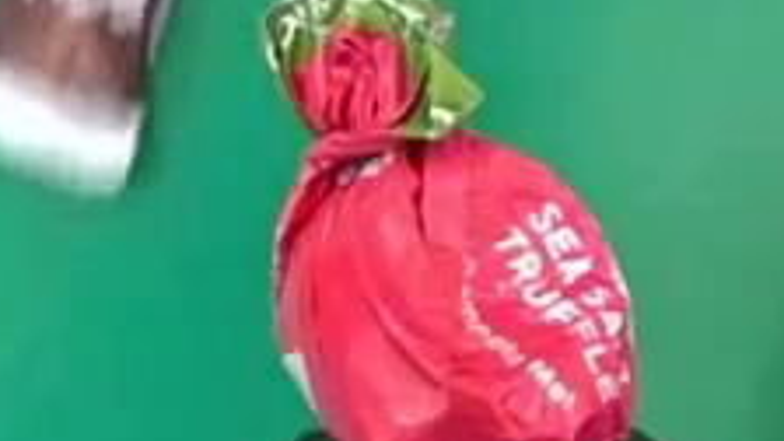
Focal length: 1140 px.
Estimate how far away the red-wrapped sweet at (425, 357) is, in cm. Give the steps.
True size: about 2.8 cm
Edge pixels: (317, 405), (618, 274)
Size in pixels = sqrt((618 - 317)^2 + (405 - 274)^2) = 328 px
Depth = focal length * true size / size in pixels = 1140 * 2.8 / 328 = 9.7 cm
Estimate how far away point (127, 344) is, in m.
0.19
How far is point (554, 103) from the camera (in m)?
0.18
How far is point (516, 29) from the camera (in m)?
0.18
